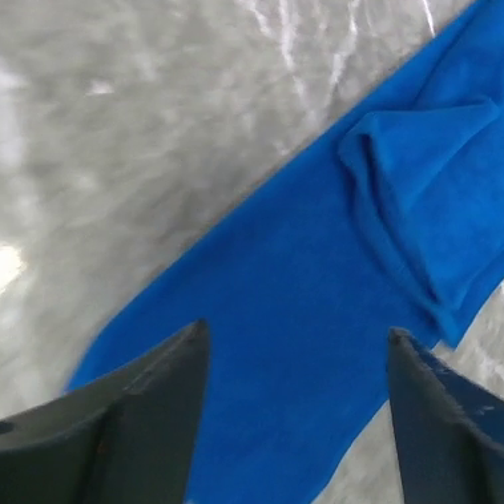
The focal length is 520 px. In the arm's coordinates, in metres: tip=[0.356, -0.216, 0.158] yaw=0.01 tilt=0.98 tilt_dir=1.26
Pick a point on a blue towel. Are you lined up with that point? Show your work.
Blue towel: at (403, 216)
Where the gripper would land, going straight down: (199, 316)
Error right in the image ≈ 0.118 m
Error up in the image ≈ 0.058 m
Image right, in the arm's axes = (cos(yaw), sin(yaw)) = (cos(0.01), sin(0.01)) = (1.000, 0.010)
Image up, in the arm's axes = (-sin(yaw), cos(yaw)) = (-0.010, 1.000)
Move = error right × image right + error up × image up = 0.118 × (1.000, 0.010) + 0.058 × (-0.010, 1.000) = (0.117, 0.059) m
Target = tip + move = (0.356, -0.216) + (0.117, 0.059) = (0.473, -0.157) m
Length of the move = √(0.117² + 0.059²) = 0.131 m
Lined up (within 0.02 m)? 0.131 ≥ 0.02, so no
